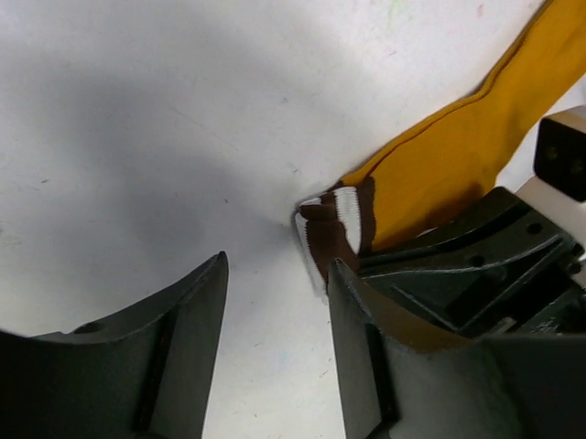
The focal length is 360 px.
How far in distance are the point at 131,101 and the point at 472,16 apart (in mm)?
174

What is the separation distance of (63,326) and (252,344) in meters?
0.101

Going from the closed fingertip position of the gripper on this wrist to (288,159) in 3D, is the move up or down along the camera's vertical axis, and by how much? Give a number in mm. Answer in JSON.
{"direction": "up", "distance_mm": 46}

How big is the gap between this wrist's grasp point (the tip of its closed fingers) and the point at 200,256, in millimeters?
36

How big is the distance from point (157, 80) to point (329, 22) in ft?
0.235

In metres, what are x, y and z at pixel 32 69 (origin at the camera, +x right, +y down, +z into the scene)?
(-0.072, -0.042, 0.099)

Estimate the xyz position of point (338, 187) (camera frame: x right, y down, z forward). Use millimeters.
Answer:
(24, -18, 186)

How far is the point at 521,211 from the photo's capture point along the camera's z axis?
20.1 centimetres

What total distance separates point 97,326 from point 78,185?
63mm

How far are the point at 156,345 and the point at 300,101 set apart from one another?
0.374 feet

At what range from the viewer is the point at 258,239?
0.571 ft

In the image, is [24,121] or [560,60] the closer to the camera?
[24,121]

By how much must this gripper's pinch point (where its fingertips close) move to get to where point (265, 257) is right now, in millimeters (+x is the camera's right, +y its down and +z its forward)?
(-7, 0, 33)

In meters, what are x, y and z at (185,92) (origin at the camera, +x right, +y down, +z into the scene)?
(-0.037, -0.045, 0.124)

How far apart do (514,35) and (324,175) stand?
0.148 m

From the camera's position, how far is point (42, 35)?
0.317ft

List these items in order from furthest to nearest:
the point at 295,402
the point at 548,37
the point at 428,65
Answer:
the point at 295,402 > the point at 548,37 > the point at 428,65

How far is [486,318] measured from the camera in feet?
0.650

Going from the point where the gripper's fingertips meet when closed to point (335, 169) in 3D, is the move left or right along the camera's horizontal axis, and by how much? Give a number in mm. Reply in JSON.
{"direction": "right", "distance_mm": 28}

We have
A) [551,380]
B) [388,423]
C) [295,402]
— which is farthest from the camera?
[295,402]

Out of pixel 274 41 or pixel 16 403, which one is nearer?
pixel 16 403

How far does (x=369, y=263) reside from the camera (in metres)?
0.204

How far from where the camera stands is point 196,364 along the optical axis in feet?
0.329

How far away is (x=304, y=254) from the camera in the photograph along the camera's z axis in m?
0.195

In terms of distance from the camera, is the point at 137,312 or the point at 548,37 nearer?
the point at 137,312

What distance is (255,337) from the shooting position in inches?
8.14

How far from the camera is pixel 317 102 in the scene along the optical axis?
0.512 feet
